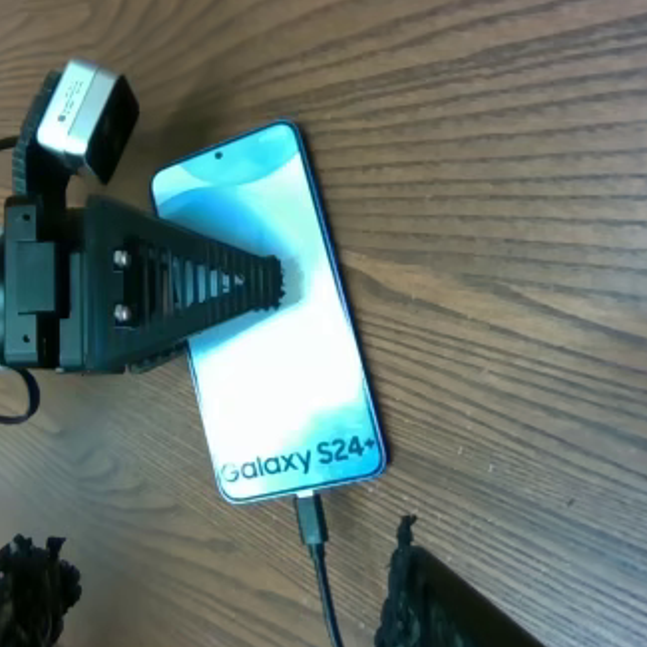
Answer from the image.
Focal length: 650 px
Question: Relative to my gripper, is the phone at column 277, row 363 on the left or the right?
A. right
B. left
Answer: A.

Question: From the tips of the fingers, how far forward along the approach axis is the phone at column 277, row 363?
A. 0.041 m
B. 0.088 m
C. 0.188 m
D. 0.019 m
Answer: C.

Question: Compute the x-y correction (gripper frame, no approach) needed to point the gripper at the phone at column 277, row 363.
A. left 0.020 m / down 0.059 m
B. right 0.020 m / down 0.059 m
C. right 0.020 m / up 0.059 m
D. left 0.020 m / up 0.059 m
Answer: B.

